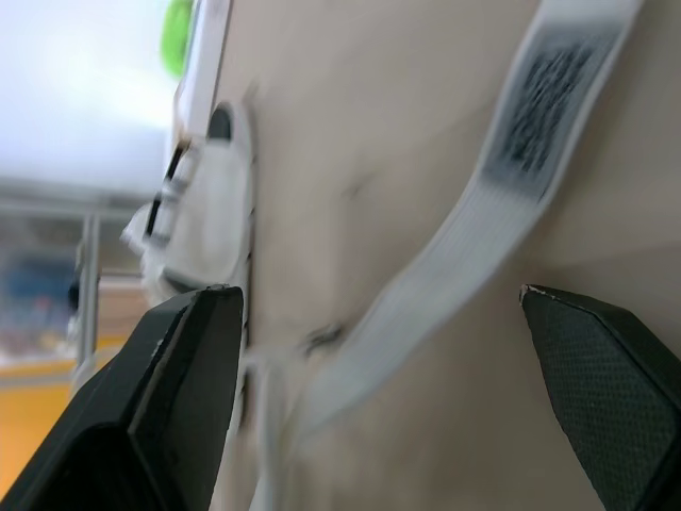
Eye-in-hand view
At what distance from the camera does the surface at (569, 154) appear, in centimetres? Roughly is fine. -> 9cm
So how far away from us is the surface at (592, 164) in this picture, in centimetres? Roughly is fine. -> 9cm
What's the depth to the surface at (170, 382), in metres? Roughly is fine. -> 0.06m
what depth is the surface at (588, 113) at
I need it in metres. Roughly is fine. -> 0.09m
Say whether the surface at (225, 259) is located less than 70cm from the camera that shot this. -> Yes
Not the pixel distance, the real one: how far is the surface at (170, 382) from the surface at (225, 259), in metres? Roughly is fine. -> 0.23m
